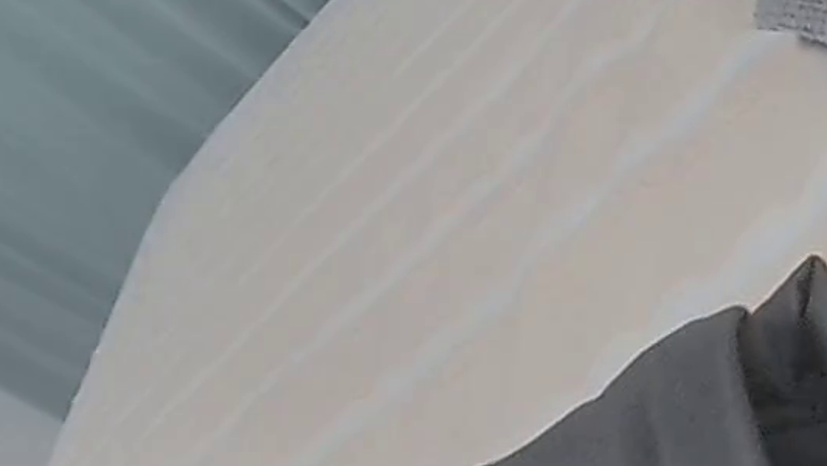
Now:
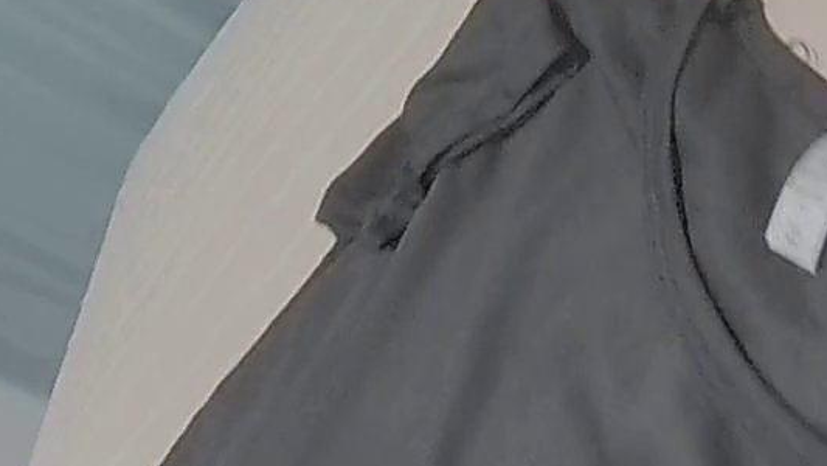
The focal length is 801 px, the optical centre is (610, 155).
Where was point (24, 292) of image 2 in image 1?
[42, 311]
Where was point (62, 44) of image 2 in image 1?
[101, 62]
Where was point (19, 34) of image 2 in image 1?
[56, 48]
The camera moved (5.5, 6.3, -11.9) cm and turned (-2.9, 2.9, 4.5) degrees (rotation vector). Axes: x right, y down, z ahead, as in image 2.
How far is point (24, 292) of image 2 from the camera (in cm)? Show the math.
Match in image 1: (42, 311)
Lens distortion: too large to triangulate
Estimated depth ≈ 188.7 cm
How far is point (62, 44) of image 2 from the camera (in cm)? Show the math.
Match in image 1: (101, 62)
Lens distortion: too large to triangulate
Estimated depth ≈ 150.4 cm
